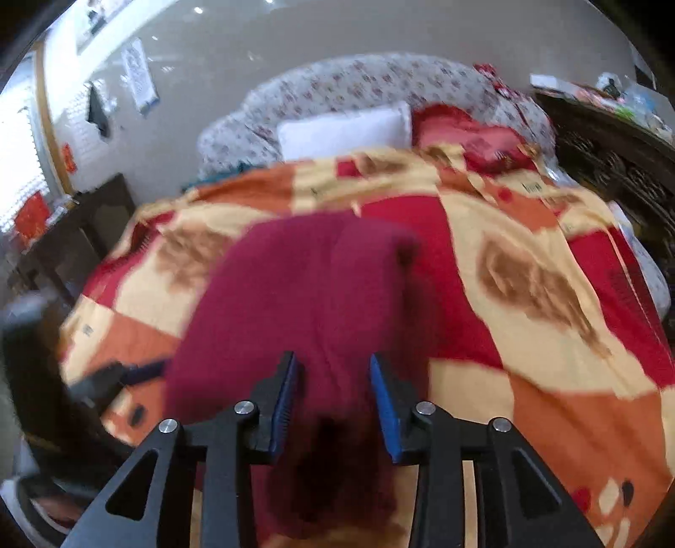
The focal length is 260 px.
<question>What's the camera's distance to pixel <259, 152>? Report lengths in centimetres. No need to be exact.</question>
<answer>75</answer>
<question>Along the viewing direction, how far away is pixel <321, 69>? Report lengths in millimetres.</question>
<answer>599</answer>
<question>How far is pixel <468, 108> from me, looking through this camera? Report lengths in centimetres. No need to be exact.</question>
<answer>57</answer>
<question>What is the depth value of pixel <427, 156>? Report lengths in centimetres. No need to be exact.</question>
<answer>59</answer>
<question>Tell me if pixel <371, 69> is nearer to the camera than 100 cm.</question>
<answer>yes</answer>
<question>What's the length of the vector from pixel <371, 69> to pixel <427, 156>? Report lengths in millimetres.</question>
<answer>351</answer>
